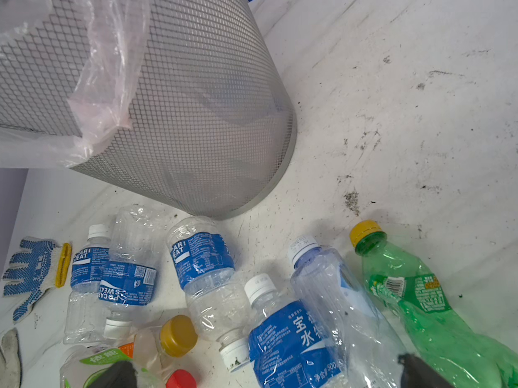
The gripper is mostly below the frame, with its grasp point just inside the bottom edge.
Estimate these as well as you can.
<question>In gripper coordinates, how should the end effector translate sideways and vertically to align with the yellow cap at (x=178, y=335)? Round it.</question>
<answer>The in-plane displacement from the gripper axis to the yellow cap at (x=178, y=335) amounts to 0.09 m to the left and 0.17 m down.</answer>
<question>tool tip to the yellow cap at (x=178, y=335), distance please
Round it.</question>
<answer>About 0.25 m.</answer>
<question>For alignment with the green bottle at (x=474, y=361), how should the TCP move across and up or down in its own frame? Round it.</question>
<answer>You'd move 0.13 m to the right and 0.07 m down.</answer>
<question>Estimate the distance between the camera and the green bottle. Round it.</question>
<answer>It's about 0.17 m away.</answer>
